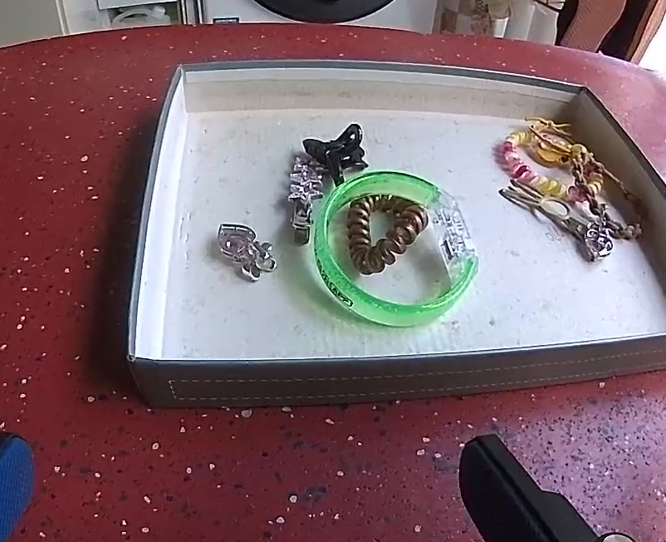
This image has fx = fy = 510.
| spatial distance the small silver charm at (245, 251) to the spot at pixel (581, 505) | 0.181 m |
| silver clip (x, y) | (305, 199) |
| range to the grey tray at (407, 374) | 0.176 m |
